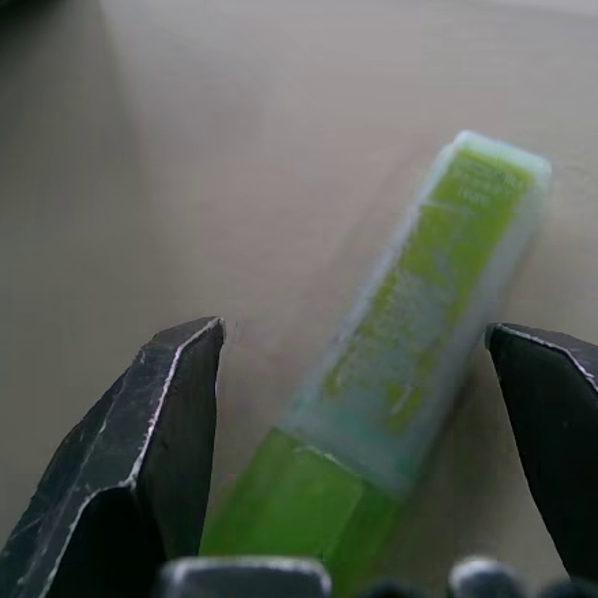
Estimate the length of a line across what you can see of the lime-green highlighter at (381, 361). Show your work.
True size: about 2.4 cm
Opposite edges: (341, 335), (451, 405)
Size in pixels = sqrt((451 - 341)^2 + (405 - 335)^2) = 130 px
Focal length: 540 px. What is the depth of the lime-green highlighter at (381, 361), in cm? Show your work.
Distance = focal length * true size / size in pixels = 540 * 2.4 / 130 = 10.0 cm
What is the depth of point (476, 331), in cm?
10.2
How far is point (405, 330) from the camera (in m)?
0.10
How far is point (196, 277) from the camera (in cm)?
12.3
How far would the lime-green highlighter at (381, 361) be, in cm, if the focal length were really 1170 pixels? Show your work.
Distance = focal length * true size / size in pixels = 1170 * 2.4 / 130 = 21.6 cm
